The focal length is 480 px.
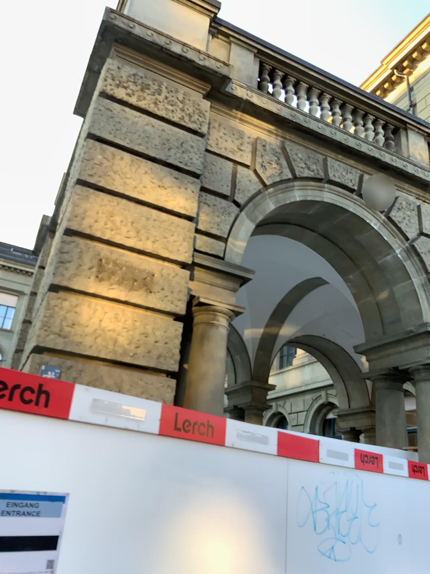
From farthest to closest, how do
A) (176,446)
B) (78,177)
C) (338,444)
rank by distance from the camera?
(78,177), (338,444), (176,446)

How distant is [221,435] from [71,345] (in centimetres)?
159

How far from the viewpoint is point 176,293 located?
4.30m

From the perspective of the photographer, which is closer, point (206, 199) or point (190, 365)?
point (190, 365)

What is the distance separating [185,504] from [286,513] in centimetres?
88

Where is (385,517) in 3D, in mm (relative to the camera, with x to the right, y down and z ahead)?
(1377, 1904, 3865)

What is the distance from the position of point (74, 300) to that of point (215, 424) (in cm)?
178

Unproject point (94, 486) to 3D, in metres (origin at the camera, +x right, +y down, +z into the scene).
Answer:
(-0.51, 0.87, 2.03)

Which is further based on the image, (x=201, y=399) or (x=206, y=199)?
(x=206, y=199)

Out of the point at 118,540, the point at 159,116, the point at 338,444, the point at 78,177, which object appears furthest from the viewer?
the point at 159,116

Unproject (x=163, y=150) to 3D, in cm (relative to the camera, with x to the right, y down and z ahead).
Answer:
(-50, -130, 477)

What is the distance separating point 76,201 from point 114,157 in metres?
0.61

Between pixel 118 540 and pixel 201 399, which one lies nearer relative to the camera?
pixel 118 540

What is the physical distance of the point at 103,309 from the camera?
155 inches

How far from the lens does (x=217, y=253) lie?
4.90m

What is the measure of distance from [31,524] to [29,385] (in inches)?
20.0

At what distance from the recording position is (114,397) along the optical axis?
218cm

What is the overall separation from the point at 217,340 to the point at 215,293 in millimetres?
466

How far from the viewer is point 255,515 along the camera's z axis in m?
2.73

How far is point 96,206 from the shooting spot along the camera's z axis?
4234mm

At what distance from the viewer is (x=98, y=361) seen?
3.74 metres

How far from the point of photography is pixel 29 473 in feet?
6.00

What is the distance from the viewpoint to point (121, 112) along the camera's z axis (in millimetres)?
4664
